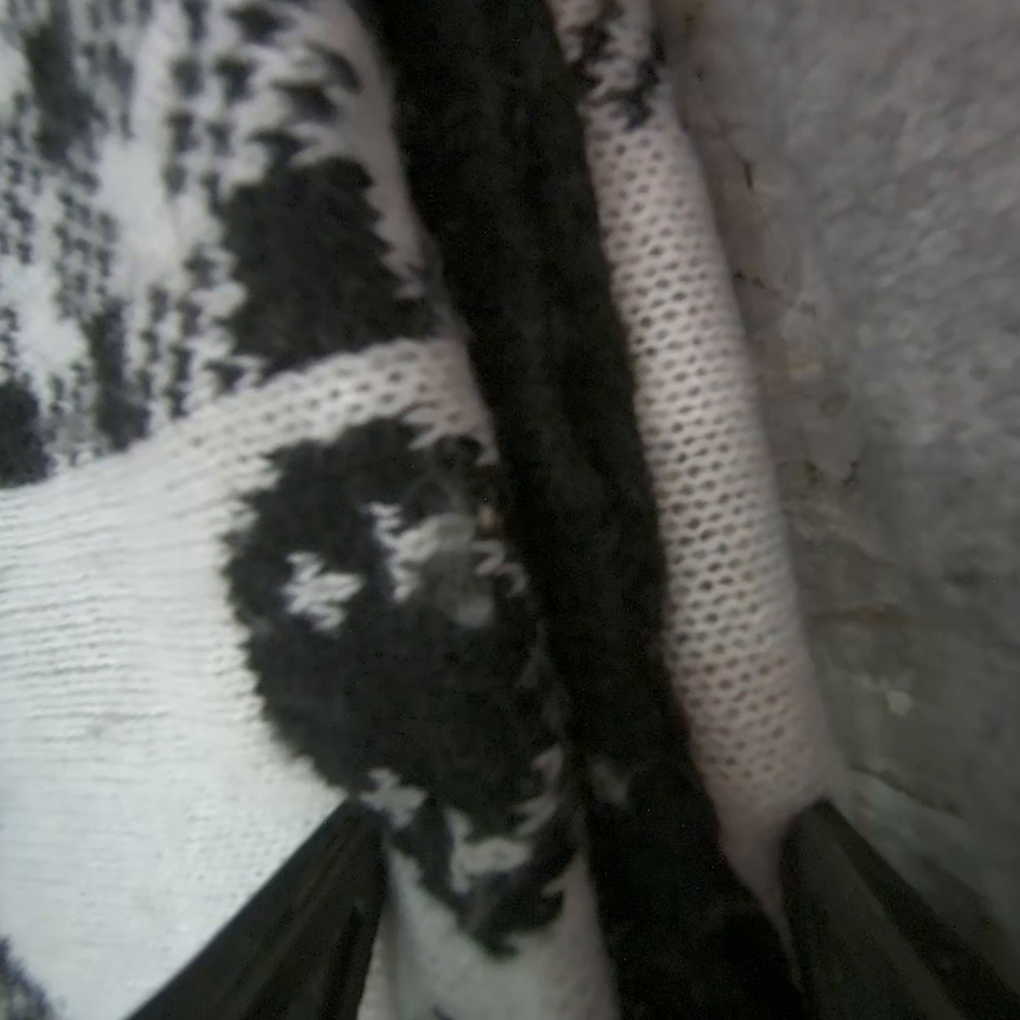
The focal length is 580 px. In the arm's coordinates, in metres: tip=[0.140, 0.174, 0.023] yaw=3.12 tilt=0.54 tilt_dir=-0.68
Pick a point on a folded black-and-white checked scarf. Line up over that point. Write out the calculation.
Folded black-and-white checked scarf: at (105, 702)
Spot straight below the gripper: (601, 828)
Error right in the picture: about -0.103 m
Error up in the picture: about 0.006 m
Picture right, in the arm's axes = (cos(yaw), sin(yaw)) = (cos(3.12), sin(3.12)) = (-1.000, 0.022)
Picture up, in the arm's axes = (-sin(yaw), cos(yaw)) = (-0.022, -1.000)
Move = error right * picture right + error up * picture up = -0.103 * (-1.000, 0.022) + 0.006 * (-0.022, -1.000) = (0.103, -0.008) m
Target = tip + move = (0.140, 0.174) + (0.103, -0.008) = (0.243, 0.166) m
Distance to move = sqrt(0.103^2 + (-0.008)^2) = 0.103 m
Lined up before moving (within 0.02 m)? 0.103 >= 0.02, so no
